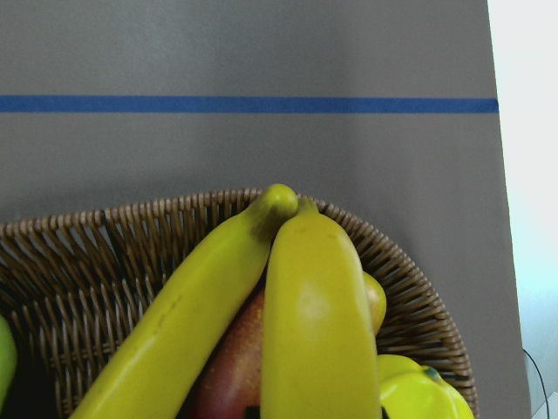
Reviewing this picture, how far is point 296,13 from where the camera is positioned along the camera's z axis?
0.25 metres

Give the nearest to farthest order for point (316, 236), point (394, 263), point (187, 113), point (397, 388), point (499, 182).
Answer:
point (316, 236) < point (397, 388) < point (394, 263) < point (187, 113) < point (499, 182)

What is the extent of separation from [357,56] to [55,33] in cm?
18.1

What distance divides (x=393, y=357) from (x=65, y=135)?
213 millimetres

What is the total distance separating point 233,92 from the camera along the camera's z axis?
24.3 cm

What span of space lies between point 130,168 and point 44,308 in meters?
0.09

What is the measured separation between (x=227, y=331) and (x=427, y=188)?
15.3cm

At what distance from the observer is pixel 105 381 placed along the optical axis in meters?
0.16

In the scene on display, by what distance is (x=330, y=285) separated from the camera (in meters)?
0.13

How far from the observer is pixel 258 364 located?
0.17 meters

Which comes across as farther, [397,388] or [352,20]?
[352,20]

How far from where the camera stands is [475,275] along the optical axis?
0.826 ft

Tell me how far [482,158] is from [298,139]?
0.12 m

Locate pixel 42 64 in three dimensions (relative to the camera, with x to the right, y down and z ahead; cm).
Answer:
(-13.6, -8.2, 23.0)

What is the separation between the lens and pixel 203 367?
0.18 m

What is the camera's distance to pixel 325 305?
13.0 centimetres

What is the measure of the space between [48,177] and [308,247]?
164 millimetres

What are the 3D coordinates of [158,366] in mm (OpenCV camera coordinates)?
(-48, 63, 159)

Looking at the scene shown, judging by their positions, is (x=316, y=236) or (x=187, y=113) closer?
(x=316, y=236)

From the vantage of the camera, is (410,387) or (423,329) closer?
(410,387)

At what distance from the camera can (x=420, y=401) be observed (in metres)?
0.17

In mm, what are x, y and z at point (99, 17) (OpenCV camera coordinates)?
(-106, -112, 237)

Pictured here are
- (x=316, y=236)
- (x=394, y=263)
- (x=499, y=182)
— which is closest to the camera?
(x=316, y=236)
